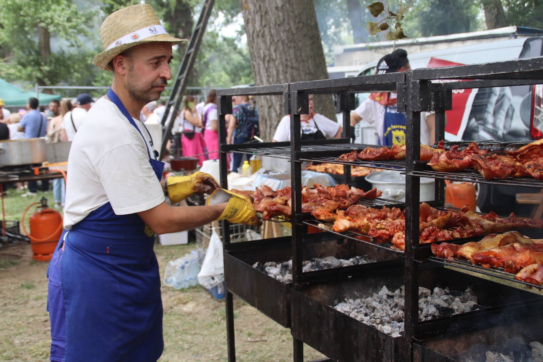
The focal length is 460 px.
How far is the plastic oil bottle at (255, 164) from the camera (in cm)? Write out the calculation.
Opposite edges: (253, 154), (253, 173)
Real size: about 26.5 cm
Apparent size = 173 - 154 = 19 px
Depth = focal length * real size / apparent size = 460 * 26.5 / 19 = 641.6 cm
